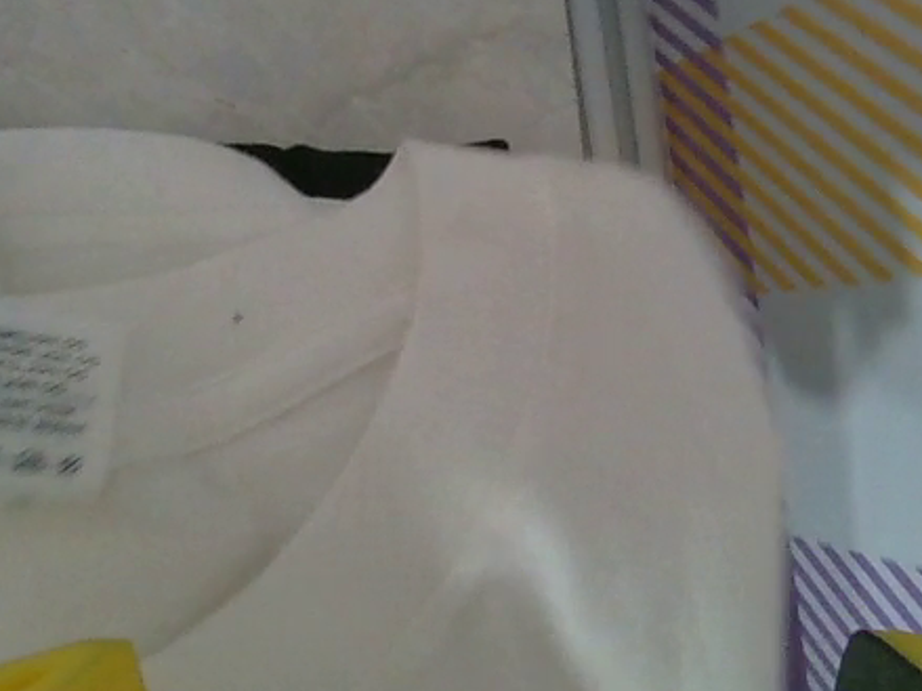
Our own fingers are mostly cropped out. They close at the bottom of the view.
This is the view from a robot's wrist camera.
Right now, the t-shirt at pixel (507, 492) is 3.6 in from the gripper tips.
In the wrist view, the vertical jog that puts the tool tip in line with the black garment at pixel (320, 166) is 1.2 in up.
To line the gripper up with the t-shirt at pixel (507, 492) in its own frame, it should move 0.2 in to the right and 1.3 in down.
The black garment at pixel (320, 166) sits 7.6 in from the camera.
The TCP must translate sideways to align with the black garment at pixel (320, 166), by 1.5 in to the left.
